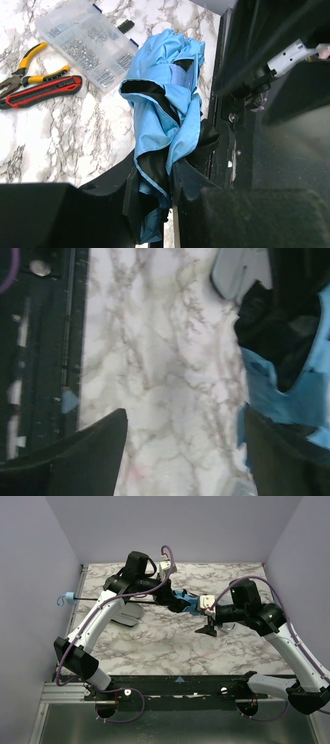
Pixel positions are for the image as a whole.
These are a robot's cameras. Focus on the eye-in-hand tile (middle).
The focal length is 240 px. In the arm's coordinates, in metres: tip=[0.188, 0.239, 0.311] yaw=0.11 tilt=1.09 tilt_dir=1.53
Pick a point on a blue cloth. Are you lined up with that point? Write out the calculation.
Blue cloth: pixel (292, 398)
Going straight down, the gripper lands at: (146, 424)
Gap right in the image ≈ 0.063 m
Gap up in the image ≈ 0.008 m
Image right, in the arm's axes = (cos(yaw), sin(yaw)) = (cos(0.11), sin(0.11)) = (0.994, 0.110)
Image up, in the arm's axes = (-sin(yaw), cos(yaw)) = (-0.110, 0.994)
Move = gap right * image right + gap up * image up = 0.063 * (0.994, 0.110) + 0.008 * (-0.110, 0.994) = (0.062, 0.015) m
Goal = tip + move = (0.188, 0.239) + (0.062, 0.015) = (0.250, 0.254) m
Length of the move = sqrt(0.062^2 + 0.015^2) = 0.064 m
Lined up (within 0.02 m)? 0.064 >= 0.02, so no
